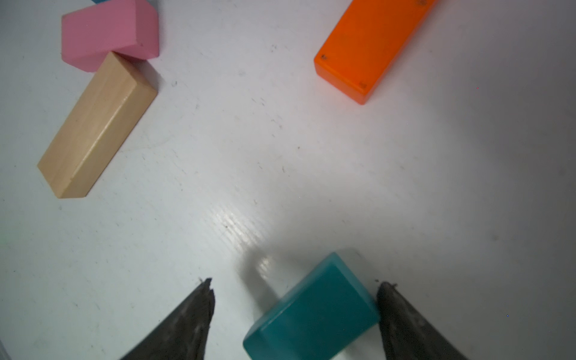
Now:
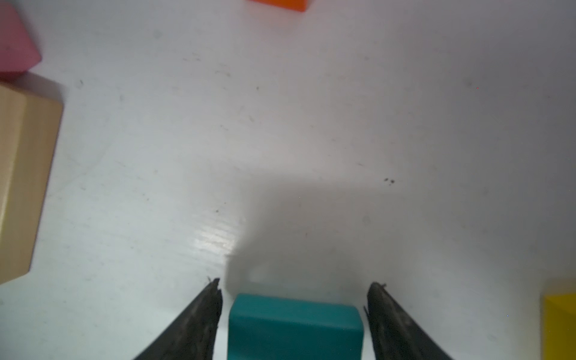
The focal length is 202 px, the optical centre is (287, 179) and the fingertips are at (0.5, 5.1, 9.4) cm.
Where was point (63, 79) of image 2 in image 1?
[165, 76]
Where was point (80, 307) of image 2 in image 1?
[103, 241]
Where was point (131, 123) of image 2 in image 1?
[195, 128]
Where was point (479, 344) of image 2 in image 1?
out of view
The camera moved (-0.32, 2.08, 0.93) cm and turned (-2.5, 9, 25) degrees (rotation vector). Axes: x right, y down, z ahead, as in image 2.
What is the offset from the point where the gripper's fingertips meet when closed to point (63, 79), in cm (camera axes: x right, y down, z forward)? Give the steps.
Match in image 1: (165, 76)
Lens distortion: small
With the camera's turn undone = (165, 76) rotated by (2.5, -9, -25) degrees = (73, 129)
Disparity in y = 129 - 79 = 50 px
Pixels from centre = 129 - 179 = -50 px
Depth = (focal length * move down - pixels from centre * move ahead) / disparity = (202 * 2.08 - (-50) * 0.93) / 50 = (420.16 - (-46.5)) / 50 = 466.66 / 50 = 9.3 cm
Right of the camera ≈ -10.4 cm
Down from the camera ≈ -4.3 cm
From the fingertips = (right, down, depth) - fingertips = (-10.4, -4.3, 9.3) - (0.5, 5.1, 9.4) = (-10.9, -9.4, -0.1) cm
Between the fingers? no
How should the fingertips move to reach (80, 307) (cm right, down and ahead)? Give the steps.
Match in image 1: (103, 241)
Lens distortion: small, but non-square pixels can throw off triangulation
Depth by eye ≈ 10.4 cm
Right of the camera ≈ -10.7 cm
Down from the camera ≈ 6.2 cm
From the fingertips = (right, down, depth) - fingertips = (-10.7, 6.2, 10.4) - (0.5, 5.1, 9.4) = (-11.2, 1.1, 1.0) cm
Between the fingers? no
